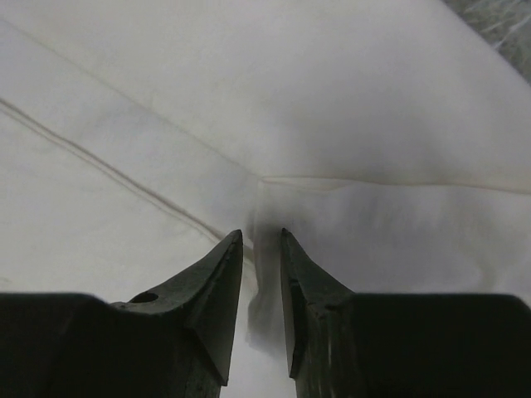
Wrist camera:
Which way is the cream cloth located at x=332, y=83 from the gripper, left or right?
Relative to the gripper, the cream cloth located at x=332, y=83 is on the right.
